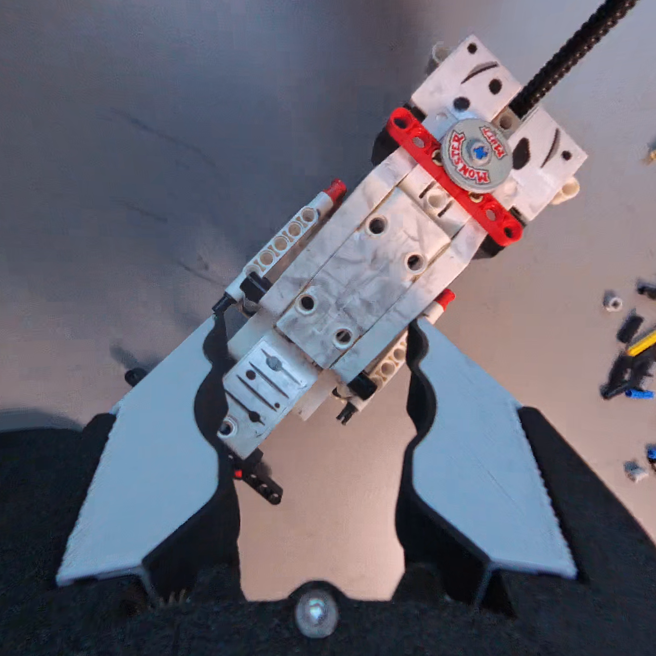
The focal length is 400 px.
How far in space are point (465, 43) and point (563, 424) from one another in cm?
19.7

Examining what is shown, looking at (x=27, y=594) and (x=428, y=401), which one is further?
(x=428, y=401)

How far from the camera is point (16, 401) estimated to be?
0.20m

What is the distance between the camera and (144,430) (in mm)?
83

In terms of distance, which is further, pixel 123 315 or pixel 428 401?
pixel 123 315

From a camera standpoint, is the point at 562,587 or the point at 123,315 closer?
the point at 562,587

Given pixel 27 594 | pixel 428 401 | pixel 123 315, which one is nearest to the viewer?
pixel 27 594

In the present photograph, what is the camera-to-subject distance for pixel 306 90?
20.0 centimetres

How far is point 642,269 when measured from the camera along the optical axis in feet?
0.73

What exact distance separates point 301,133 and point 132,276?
0.11 m

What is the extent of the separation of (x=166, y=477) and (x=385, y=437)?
0.17 m

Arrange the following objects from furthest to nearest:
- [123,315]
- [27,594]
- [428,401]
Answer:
[123,315] > [428,401] > [27,594]

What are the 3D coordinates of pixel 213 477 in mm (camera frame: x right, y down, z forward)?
(-21, 28, 72)

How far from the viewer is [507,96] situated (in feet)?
0.44

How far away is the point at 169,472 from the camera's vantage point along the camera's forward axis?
0.07 metres

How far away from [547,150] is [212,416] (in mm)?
133

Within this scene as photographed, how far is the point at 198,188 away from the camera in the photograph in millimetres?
200

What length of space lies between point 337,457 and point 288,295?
12.5 centimetres

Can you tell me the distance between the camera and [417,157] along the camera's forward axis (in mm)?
126

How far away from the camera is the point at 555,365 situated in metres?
0.22

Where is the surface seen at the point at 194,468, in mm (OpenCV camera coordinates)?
(-26, 27, 74)

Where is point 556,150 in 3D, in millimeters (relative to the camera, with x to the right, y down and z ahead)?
(74, -57, 136)

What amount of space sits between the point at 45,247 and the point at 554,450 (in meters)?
0.23
